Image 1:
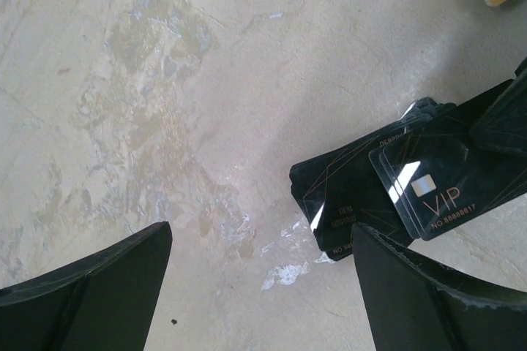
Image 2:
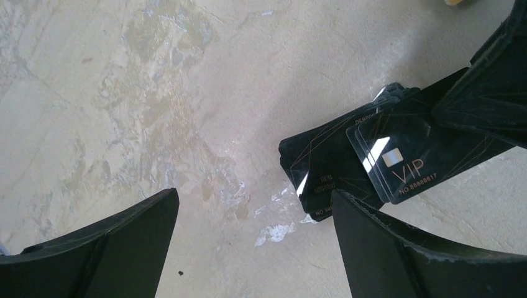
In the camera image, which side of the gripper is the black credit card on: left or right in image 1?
right

